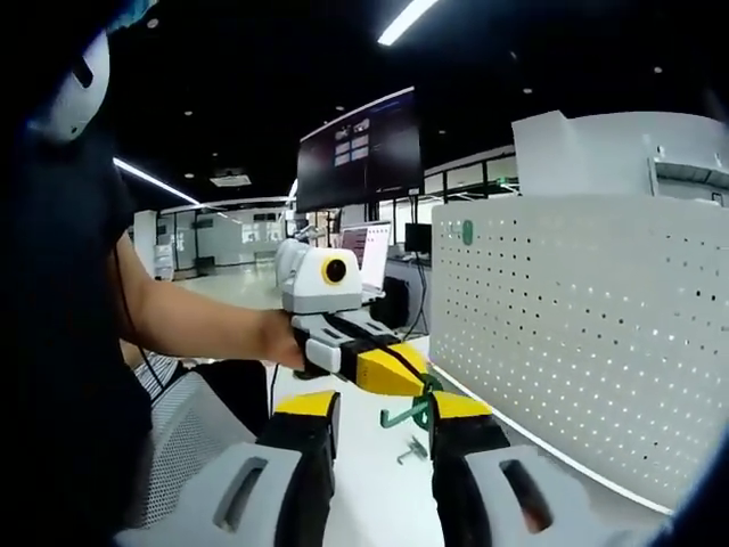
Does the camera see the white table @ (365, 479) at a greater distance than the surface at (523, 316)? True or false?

false

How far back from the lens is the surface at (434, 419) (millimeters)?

about 81mm

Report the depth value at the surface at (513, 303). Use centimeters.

about 32.8cm

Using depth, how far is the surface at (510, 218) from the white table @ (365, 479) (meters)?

about 0.428m

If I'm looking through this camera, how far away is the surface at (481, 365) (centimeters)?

about 39.6cm

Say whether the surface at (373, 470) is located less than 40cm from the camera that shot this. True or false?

true

